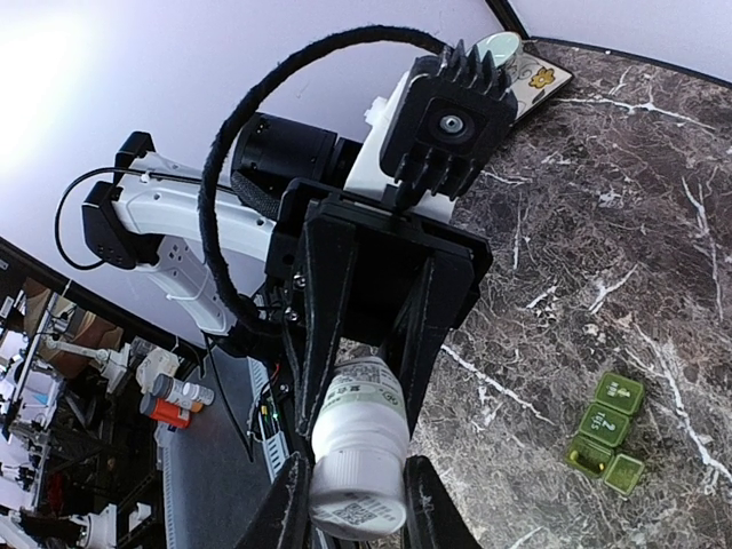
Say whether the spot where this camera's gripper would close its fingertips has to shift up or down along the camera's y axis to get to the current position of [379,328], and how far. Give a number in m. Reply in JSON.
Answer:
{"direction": "up", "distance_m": 0.026}

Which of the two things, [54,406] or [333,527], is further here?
[54,406]

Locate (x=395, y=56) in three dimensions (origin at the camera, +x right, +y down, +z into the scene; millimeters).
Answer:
(74, -407, 651)

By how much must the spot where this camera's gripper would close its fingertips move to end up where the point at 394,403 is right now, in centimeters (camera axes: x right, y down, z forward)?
(1.1, -1.5, 1.7)

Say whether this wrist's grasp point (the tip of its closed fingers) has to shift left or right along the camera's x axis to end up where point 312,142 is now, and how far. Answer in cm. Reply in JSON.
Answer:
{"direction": "left", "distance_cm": 2.7}

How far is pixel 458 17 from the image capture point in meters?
0.639

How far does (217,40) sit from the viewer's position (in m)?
0.545

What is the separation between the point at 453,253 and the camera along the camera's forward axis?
16.1 centimetres

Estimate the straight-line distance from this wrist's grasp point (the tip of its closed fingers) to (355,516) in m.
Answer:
0.015

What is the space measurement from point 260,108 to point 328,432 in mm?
650

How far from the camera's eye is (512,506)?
0.980 ft

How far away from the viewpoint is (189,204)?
298 millimetres

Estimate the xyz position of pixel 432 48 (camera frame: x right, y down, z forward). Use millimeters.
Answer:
(30, -88, 133)

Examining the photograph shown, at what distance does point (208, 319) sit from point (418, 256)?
41.7cm

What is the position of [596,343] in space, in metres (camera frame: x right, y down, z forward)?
(0.231, 0.065, 0.323)

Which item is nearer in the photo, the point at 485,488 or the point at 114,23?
the point at 485,488

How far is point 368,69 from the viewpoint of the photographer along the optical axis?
0.650 meters

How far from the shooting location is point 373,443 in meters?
0.091

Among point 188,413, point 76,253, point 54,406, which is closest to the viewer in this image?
point 76,253

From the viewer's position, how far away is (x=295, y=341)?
166mm

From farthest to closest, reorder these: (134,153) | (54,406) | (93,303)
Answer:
(54,406)
(93,303)
(134,153)

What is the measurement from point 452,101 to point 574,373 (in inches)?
12.47

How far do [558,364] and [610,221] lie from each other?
0.170 m

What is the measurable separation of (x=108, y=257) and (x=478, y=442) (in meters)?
0.421

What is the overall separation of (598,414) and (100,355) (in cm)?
144.4

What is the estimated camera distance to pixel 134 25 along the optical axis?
48.1cm

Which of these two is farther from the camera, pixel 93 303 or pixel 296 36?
pixel 93 303
